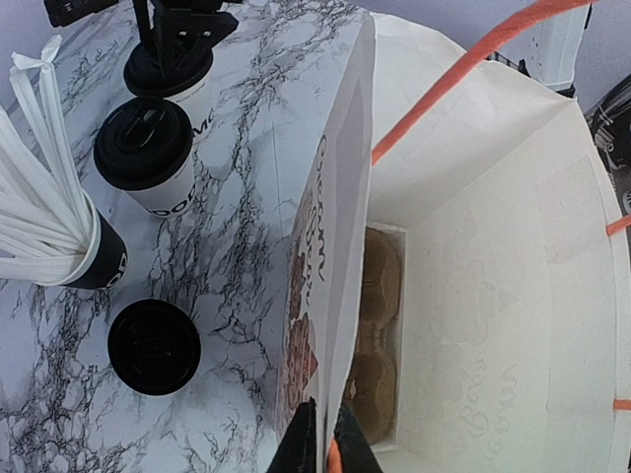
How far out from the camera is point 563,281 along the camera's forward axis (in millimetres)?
154

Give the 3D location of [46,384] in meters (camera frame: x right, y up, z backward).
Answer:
(-0.304, -0.156, -0.258)

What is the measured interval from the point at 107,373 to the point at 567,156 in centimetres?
43.1

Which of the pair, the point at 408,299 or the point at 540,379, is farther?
the point at 408,299

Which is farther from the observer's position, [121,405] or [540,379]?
[121,405]

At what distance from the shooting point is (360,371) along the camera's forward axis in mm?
298

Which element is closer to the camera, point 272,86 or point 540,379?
point 540,379

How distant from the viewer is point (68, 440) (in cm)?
24.6

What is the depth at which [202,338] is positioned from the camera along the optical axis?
1.017 ft

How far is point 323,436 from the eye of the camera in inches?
3.01

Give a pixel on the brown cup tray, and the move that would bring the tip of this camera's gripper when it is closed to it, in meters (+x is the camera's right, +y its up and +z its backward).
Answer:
(380, 334), offset (0.056, -0.035, -0.219)

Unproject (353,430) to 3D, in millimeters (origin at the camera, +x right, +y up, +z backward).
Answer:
(8, -47, -75)

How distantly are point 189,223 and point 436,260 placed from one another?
25.3 cm

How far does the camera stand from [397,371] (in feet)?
0.993

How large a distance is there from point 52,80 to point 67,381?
29.8 cm

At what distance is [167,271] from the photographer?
32.2 cm

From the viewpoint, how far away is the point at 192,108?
0.992 feet

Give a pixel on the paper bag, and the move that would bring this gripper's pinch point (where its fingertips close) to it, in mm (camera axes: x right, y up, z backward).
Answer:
[473, 246], offset (116, 50, -145)

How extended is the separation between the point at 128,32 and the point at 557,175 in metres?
0.597
